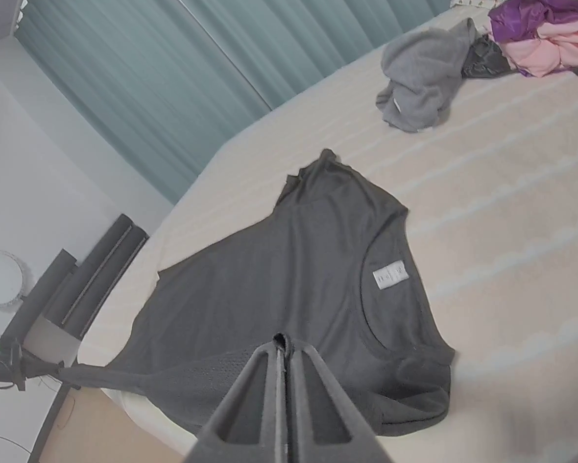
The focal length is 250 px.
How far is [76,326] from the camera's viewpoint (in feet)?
5.351

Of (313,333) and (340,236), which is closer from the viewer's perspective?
(313,333)

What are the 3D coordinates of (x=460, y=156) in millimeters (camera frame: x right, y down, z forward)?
(226, -94, 287)

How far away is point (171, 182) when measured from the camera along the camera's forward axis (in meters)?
2.387

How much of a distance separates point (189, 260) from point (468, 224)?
1.851ft

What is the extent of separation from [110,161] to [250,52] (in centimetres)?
180.8

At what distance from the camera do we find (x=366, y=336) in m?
0.214

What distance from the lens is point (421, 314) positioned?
8.02 inches

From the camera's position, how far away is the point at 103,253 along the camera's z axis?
6.461 ft

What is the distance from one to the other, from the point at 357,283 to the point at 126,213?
260.6 centimetres

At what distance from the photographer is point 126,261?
2095 millimetres

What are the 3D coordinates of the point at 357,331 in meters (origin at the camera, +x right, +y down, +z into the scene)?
(0.063, 0.092, 0.223)

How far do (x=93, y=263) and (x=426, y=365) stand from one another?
251.5 centimetres

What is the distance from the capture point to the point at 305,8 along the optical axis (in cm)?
114.1

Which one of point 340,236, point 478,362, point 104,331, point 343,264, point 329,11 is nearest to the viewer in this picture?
point 478,362

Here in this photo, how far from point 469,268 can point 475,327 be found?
0.186ft

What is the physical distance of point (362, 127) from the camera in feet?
1.668

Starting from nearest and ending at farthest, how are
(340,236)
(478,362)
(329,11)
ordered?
(478,362) < (340,236) < (329,11)

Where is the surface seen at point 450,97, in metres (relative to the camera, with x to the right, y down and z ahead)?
(0.298, -0.239, 0.381)

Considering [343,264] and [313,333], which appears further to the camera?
[343,264]

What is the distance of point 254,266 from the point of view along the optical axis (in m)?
0.404

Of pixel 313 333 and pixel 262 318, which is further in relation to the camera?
pixel 262 318

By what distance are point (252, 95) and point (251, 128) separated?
376mm
